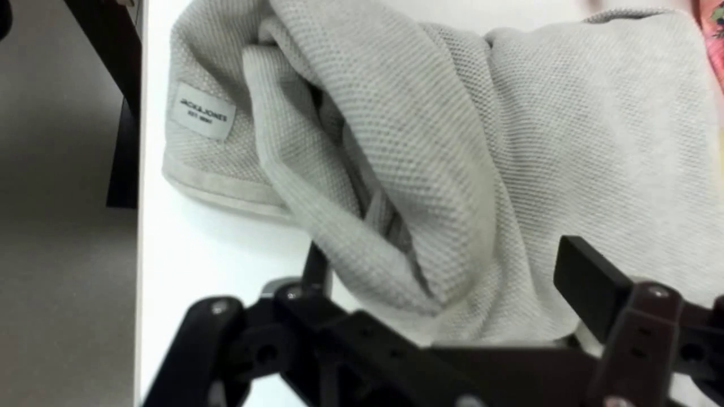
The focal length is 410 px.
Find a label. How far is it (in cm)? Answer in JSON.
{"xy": [203, 111], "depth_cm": 19.9}
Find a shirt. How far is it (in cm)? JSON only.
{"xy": [391, 129], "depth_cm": 13.5}
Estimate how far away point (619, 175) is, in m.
0.181
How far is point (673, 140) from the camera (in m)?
0.190
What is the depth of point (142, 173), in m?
0.221
